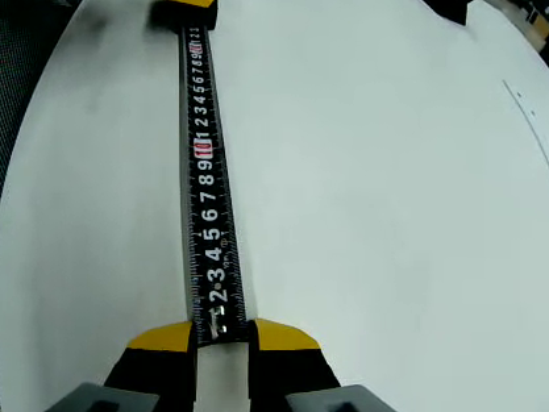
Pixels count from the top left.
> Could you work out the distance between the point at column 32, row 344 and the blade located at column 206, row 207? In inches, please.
5.4
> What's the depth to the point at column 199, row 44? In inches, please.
7.3
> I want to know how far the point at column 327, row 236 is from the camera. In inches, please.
6.1
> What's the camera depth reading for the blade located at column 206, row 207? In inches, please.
5.2
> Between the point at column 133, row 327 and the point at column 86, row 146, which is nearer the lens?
point at column 133, row 327
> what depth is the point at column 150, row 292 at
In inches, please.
5.0
